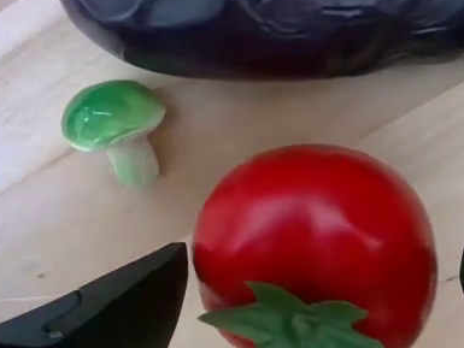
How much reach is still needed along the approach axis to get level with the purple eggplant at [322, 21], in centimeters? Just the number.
0.9
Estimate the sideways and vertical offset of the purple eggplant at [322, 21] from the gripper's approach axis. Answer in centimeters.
0.1 to the right and 6.3 up
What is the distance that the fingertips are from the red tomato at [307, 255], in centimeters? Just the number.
1.2
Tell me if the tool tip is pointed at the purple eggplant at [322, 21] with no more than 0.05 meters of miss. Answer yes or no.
no
